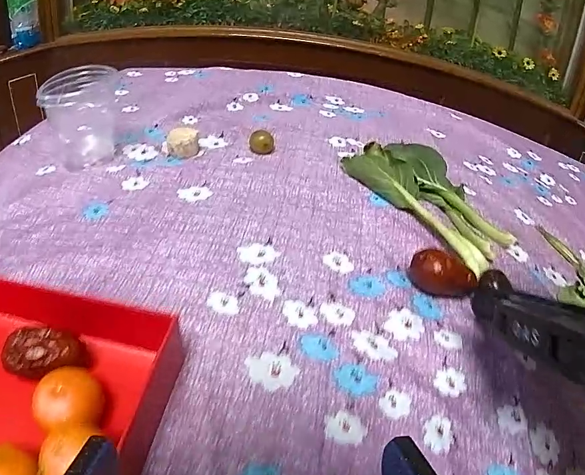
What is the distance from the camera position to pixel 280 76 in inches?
23.82

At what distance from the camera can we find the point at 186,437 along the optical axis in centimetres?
16.3

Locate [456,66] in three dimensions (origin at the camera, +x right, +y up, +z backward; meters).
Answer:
(0.526, 0.575, -1.170)

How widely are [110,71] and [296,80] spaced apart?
32.9 cm

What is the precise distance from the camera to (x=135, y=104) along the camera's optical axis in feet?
1.593

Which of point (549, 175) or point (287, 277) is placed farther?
point (549, 175)

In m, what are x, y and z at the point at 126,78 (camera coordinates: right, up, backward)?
(-0.241, 0.256, -0.561)

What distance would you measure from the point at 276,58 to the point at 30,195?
1.019 meters

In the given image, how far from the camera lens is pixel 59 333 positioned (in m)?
0.171

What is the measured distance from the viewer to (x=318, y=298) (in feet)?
0.802

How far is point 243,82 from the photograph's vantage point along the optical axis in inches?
22.35

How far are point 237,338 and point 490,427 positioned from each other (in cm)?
14.9

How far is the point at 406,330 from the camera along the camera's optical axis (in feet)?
0.763

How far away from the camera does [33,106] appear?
1.198 meters

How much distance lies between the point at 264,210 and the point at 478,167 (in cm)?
29.7

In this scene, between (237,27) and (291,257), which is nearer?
(291,257)

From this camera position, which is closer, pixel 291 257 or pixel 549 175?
pixel 291 257

